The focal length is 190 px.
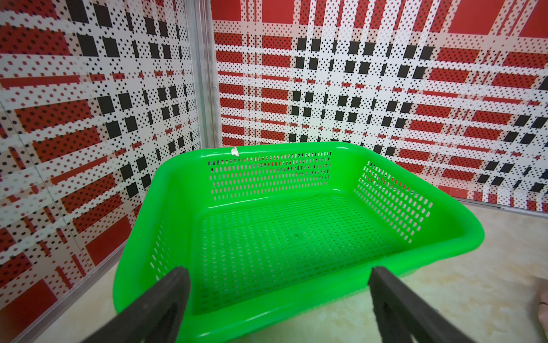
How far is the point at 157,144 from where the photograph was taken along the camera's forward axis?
0.38 metres

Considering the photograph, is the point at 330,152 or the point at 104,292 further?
the point at 330,152

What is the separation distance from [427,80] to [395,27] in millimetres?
124

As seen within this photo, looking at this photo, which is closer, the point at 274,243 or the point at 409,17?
the point at 274,243

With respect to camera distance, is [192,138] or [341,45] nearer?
[341,45]

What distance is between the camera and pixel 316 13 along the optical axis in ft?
1.27

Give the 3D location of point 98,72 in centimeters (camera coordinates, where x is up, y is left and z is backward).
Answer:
(12.4, 24.4, -26.3)

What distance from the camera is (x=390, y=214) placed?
0.32 metres

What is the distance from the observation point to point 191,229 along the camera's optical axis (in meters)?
0.30

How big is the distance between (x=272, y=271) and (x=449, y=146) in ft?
1.60

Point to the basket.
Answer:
[296, 145]

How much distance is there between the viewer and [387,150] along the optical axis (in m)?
0.48

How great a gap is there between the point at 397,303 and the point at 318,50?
45.0 cm

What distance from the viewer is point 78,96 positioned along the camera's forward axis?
0.25 metres

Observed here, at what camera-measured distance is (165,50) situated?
362mm

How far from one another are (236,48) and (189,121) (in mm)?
195

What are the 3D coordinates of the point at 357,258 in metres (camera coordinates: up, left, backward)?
(-0.121, -0.118, -0.278)

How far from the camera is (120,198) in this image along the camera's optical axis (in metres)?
0.32
